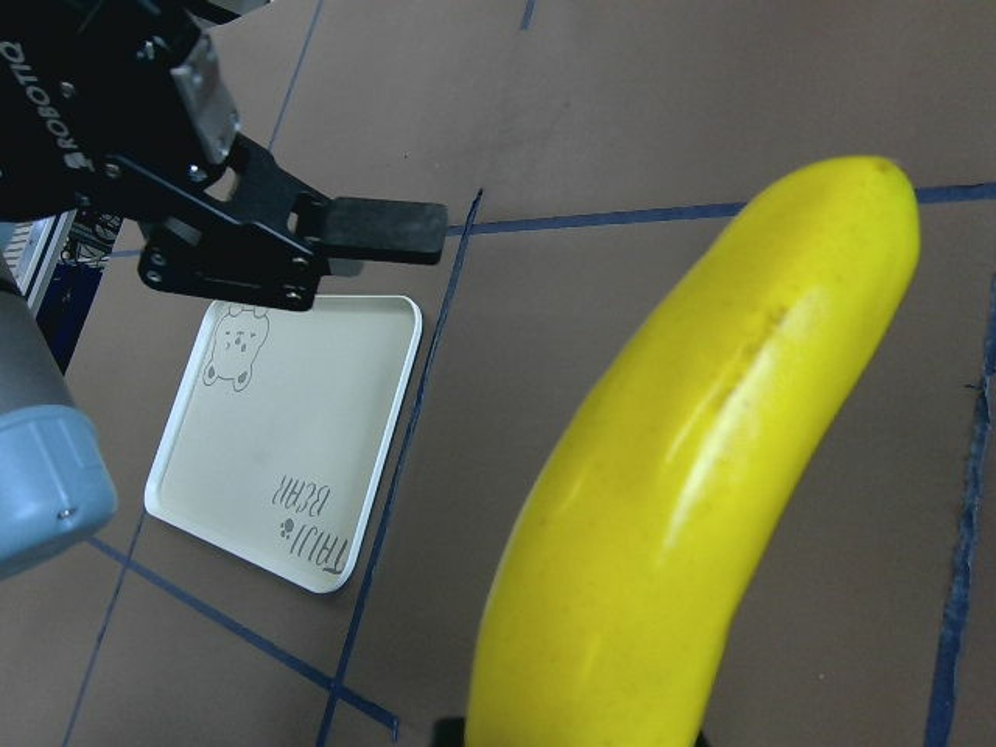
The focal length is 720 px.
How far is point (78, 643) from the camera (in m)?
0.841
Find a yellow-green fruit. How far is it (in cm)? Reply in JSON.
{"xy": [648, 520], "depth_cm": 11.6}
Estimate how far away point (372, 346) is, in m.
0.671
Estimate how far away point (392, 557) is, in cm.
57.5
